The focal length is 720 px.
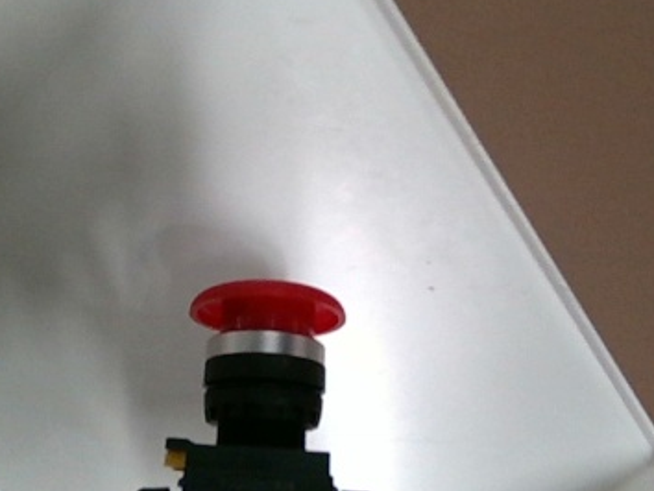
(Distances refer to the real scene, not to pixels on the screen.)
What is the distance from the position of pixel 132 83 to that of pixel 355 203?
0.08 m

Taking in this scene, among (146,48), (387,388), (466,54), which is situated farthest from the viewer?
(466,54)

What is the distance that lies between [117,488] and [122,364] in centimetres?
4.0

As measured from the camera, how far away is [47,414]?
0.714ft

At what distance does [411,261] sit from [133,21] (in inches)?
4.49

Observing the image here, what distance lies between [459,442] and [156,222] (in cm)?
12.5

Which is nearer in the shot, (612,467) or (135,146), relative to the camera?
(135,146)

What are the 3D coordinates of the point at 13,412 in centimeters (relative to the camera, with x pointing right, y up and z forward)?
(-9.7, -5.2, 21.6)

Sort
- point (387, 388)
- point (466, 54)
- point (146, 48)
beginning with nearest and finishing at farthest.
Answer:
point (146, 48), point (387, 388), point (466, 54)

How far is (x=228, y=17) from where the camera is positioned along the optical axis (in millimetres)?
222

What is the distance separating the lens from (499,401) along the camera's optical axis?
0.24 m

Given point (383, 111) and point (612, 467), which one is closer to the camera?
point (383, 111)

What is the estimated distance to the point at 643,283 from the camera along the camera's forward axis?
38.8 centimetres

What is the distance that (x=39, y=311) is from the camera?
215 mm

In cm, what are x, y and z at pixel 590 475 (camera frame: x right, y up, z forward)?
(9.3, -8.1, 25.1)

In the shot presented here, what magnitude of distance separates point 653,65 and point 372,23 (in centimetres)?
21.4

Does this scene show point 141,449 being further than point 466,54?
No

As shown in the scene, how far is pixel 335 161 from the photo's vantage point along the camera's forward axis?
22.9 cm

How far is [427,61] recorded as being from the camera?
0.36 m

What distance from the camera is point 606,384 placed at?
25.1 cm

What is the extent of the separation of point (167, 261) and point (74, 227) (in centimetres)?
3.0

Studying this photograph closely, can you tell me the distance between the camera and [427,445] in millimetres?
241

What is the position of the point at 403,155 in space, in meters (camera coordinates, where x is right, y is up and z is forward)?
(0.024, 0.029, 0.233)
